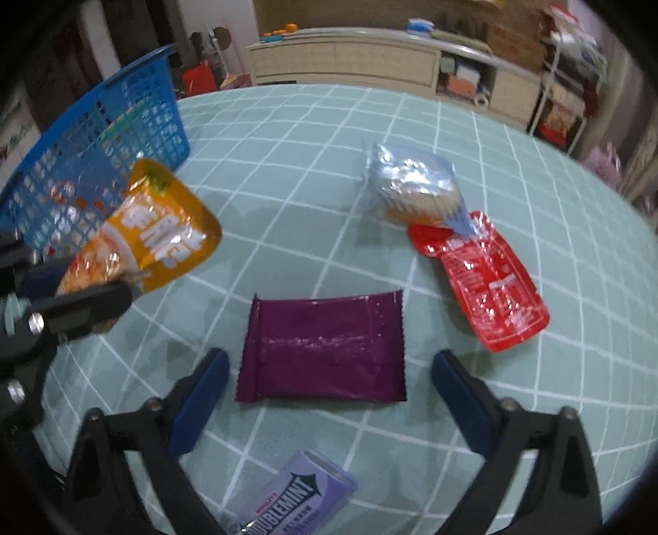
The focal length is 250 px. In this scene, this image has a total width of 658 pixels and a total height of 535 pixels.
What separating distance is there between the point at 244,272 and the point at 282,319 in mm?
46

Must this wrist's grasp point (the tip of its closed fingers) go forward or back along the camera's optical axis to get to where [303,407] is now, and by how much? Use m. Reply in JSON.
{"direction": "back", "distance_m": 0.019}

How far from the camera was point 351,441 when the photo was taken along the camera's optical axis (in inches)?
3.99

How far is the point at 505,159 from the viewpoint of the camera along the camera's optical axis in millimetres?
192

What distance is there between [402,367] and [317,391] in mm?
41

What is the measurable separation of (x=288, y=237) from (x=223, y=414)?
0.368 feet

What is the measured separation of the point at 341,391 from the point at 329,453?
33 millimetres

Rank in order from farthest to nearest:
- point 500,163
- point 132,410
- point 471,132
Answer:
point 471,132 > point 500,163 > point 132,410

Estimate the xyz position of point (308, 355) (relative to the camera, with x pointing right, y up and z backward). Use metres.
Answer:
(-0.010, -0.036, -0.114)

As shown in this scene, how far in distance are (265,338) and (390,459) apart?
86mm

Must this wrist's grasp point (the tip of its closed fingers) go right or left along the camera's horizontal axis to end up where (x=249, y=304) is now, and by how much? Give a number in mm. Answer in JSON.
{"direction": "left", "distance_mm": 47}

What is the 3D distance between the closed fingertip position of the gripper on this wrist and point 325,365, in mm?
19

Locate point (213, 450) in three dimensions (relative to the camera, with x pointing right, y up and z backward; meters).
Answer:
(-0.062, -0.090, -0.099)

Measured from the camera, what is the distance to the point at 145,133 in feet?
0.47

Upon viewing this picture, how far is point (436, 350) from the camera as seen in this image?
119mm

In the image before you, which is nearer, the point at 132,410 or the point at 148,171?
the point at 148,171

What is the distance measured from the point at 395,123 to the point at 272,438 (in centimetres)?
28.2

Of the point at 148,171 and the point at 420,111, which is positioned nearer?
the point at 148,171

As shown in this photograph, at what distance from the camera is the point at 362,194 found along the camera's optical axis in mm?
171

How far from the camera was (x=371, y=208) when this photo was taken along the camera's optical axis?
16.4cm

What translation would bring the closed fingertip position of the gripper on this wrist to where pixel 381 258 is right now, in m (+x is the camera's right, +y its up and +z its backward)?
(0.029, 0.049, -0.017)

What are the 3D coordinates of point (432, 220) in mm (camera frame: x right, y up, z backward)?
(61, 34, -138)

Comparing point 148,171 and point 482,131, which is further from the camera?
point 482,131

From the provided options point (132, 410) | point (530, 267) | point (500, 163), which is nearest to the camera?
point (132, 410)

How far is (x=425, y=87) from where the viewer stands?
3.232 feet

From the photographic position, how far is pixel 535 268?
135 millimetres

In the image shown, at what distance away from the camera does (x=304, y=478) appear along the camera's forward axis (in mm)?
79
